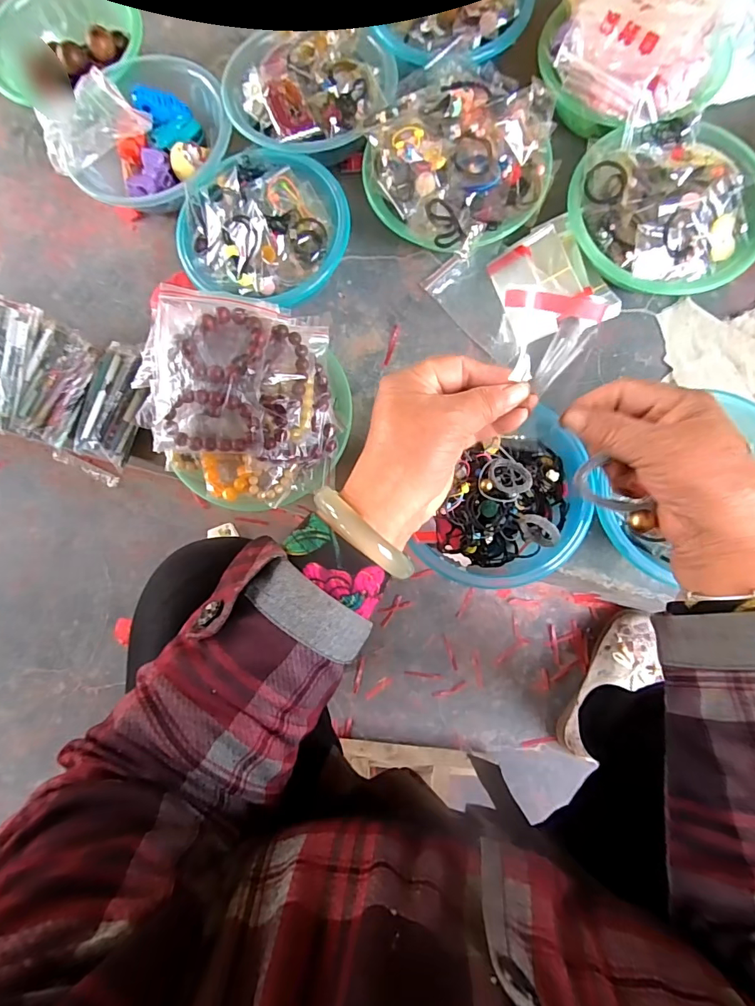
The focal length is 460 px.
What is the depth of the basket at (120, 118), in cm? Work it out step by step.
Endpoints: (42, 132), (232, 132)
Physical span ≈ 27.3 cm
Apparent span = 232 - 42 = 190 px
Distance from the camera = focal length · physical span / apparent span = 460 · 27.3 / 190 = 66.1 cm
